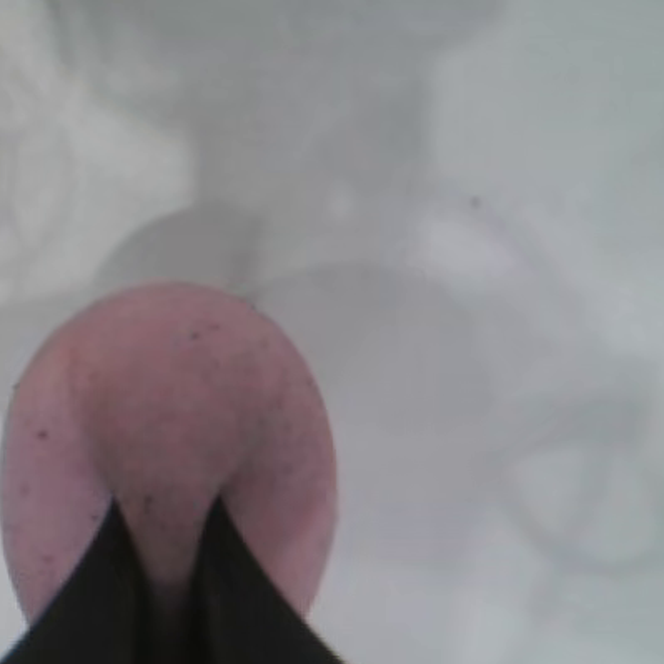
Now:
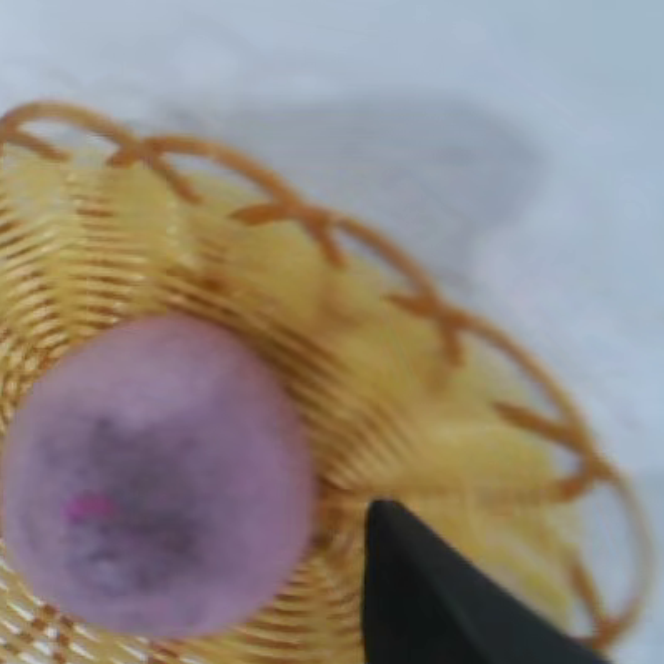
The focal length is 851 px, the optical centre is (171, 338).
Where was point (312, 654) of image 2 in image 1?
out of view
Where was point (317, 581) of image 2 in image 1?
out of view
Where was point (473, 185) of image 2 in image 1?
out of view
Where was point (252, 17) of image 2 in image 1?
out of view
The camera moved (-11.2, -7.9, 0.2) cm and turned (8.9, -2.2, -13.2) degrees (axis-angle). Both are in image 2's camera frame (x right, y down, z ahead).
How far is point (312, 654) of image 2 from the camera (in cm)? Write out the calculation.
Match in image 1: out of view, so can't triangulate
Depth by eye ≈ 18.3 cm
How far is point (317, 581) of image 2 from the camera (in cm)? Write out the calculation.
Match in image 1: out of view, so can't triangulate
Depth by eye ≈ 18.3 cm
